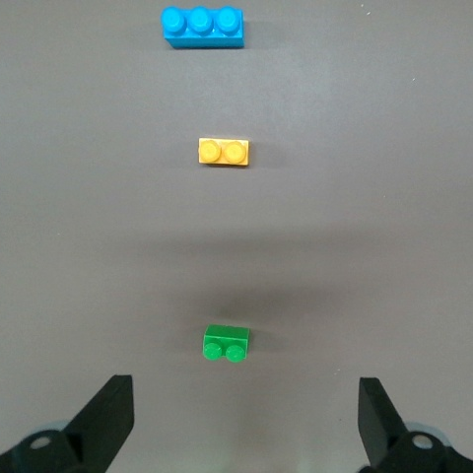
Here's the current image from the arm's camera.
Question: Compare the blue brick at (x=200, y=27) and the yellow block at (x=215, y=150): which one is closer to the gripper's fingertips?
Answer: the yellow block

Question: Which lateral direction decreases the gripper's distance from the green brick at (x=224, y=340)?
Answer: left

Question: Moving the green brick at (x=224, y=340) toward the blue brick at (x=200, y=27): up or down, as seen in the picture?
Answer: up

